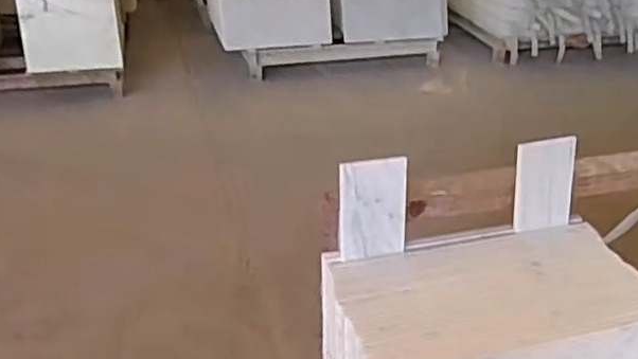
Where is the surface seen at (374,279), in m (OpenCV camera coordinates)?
(0.082, 0.147, 1.046)

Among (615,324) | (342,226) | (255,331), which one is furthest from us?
(255,331)

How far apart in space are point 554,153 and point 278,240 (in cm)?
172.3

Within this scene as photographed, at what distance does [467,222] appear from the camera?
44.65 inches

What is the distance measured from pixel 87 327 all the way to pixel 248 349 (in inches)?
18.75

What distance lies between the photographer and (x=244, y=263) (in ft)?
8.359

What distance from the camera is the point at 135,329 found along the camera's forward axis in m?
2.148

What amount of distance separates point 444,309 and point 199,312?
55.26 inches

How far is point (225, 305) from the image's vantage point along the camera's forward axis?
7.645ft

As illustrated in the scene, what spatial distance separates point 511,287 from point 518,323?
0.257 feet

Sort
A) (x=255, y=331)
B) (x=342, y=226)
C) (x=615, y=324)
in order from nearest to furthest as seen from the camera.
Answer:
(x=615, y=324)
(x=342, y=226)
(x=255, y=331)

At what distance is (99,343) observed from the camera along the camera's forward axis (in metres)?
2.043

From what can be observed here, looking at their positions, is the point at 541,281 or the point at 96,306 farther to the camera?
the point at 96,306

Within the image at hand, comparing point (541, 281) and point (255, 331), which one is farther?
point (255, 331)

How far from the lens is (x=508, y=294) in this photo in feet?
3.360

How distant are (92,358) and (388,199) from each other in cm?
126.1

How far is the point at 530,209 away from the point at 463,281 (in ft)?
0.571

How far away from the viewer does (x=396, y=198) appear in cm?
105.6

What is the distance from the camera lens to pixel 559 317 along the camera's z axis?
97.0cm

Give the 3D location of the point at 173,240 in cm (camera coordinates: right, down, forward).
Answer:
(-54.5, 23.3, 272.6)

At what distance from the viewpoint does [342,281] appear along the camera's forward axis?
103.8 centimetres

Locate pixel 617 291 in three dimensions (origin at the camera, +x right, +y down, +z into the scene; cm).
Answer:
(42.2, 15.9, 97.9)
